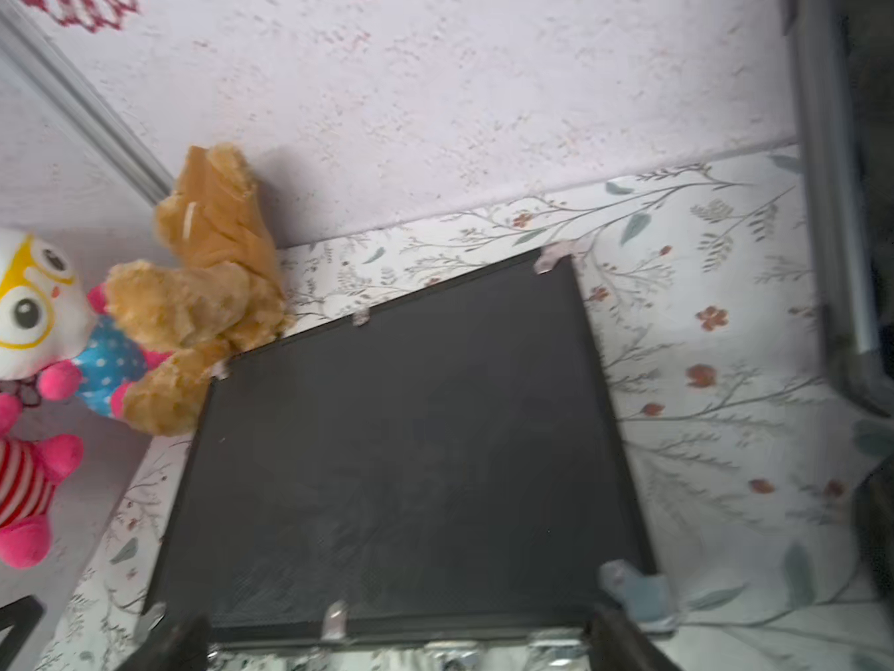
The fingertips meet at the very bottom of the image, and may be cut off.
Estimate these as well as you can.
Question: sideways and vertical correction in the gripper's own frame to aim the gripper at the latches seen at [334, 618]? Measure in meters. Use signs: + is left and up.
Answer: 0.033, -0.110

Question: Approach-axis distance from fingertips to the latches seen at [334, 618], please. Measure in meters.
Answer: 0.088

